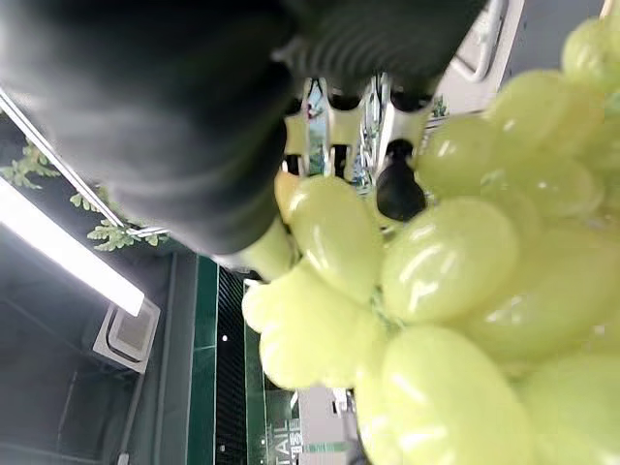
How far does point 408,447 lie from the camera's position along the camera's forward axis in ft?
0.231

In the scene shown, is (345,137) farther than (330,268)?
Yes

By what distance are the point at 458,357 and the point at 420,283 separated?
18mm

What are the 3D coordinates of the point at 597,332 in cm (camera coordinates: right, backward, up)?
(6.6, -6.7, -1.9)

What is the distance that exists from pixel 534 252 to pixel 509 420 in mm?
38

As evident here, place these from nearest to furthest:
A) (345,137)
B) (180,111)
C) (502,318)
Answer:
1. (180,111)
2. (502,318)
3. (345,137)

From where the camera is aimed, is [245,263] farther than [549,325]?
Yes

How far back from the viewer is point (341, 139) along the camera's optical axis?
5.42 inches

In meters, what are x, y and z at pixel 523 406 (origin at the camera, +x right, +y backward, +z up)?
(0.051, -0.069, -0.036)

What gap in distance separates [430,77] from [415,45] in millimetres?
14

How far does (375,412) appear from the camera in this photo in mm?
80

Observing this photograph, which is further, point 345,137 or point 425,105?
point 345,137

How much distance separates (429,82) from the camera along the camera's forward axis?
82 millimetres

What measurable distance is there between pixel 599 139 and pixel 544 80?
0.075 ft

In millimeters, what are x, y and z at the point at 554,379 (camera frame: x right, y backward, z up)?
(56, -66, -29)

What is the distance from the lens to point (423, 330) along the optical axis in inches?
2.94

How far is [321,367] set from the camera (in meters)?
0.093

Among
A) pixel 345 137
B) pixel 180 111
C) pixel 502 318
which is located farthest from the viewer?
pixel 345 137

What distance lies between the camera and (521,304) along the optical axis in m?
0.069

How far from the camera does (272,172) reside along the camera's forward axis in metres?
0.072

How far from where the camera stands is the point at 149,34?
4.2 centimetres

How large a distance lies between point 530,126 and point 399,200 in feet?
0.137
